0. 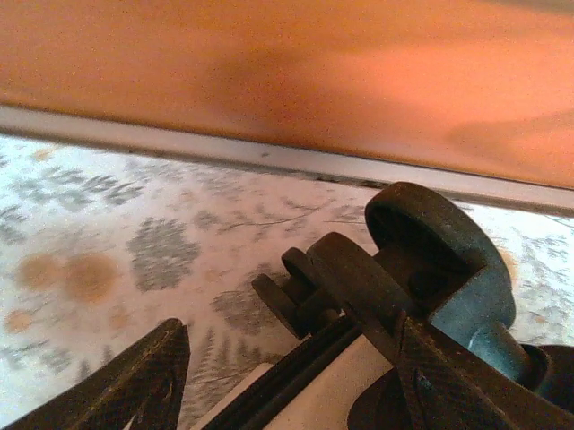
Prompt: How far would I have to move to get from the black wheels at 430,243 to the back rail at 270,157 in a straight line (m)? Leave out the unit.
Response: 0.242

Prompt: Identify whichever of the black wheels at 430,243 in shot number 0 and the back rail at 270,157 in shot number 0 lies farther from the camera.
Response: back rail

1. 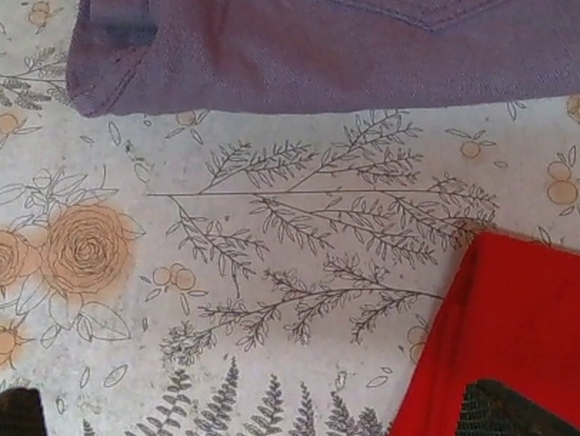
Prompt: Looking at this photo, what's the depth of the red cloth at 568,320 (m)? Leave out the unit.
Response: 0.223

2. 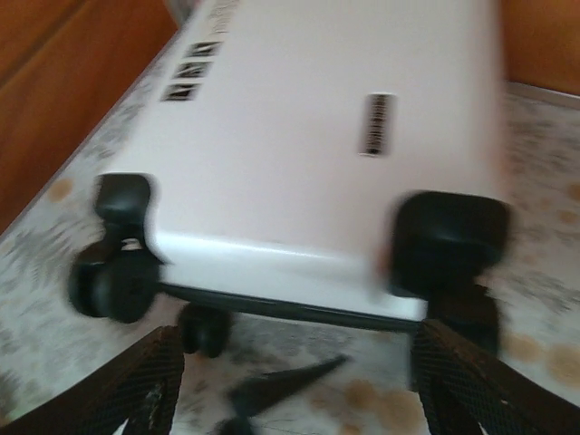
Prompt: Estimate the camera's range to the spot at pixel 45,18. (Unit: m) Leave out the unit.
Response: 0.557

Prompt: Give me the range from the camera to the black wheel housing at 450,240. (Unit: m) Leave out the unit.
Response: 0.197

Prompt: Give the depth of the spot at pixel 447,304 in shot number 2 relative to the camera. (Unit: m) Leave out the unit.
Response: 0.199

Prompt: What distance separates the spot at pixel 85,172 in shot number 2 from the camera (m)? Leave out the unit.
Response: 0.599

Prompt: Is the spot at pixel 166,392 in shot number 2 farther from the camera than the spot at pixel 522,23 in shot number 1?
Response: No.

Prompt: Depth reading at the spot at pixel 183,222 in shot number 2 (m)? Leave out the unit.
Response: 0.238

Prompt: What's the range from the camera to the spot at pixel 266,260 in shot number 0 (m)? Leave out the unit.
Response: 0.299

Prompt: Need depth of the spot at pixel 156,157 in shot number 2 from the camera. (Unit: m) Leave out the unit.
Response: 0.267

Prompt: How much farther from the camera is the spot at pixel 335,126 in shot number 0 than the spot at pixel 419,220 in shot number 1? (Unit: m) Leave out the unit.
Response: 0.053

